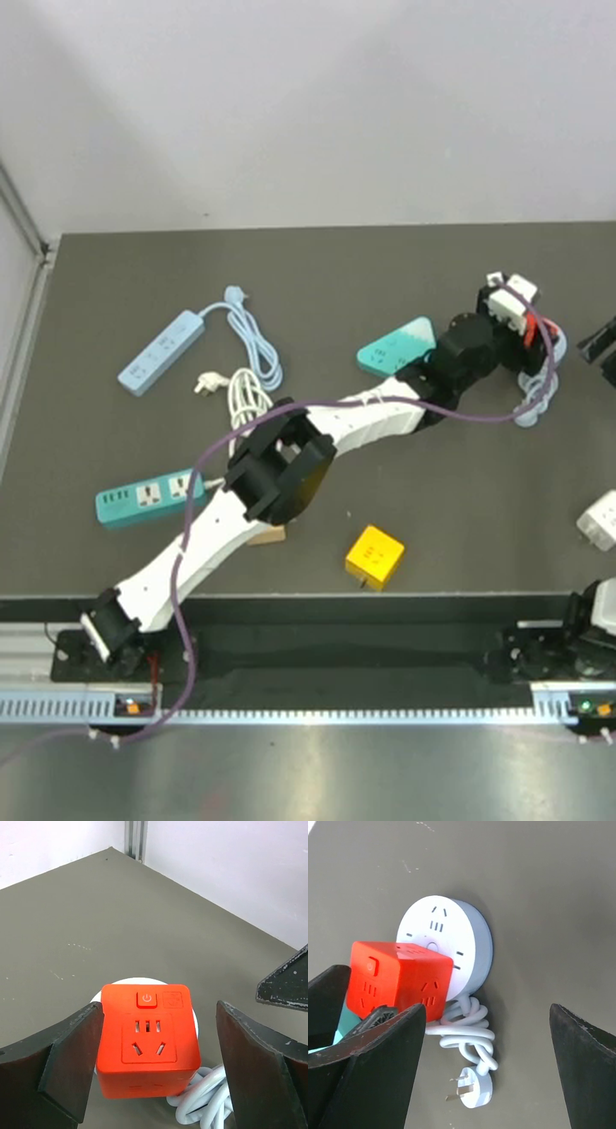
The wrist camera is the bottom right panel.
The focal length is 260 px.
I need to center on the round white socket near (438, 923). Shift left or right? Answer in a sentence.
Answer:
Relative to my fingers, the round white socket near (438, 923) is on my left.
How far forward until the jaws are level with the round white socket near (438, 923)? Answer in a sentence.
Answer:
The forward offset of the round white socket near (438, 923) from the gripper's fingertips along the tool axis is 4.1 inches.
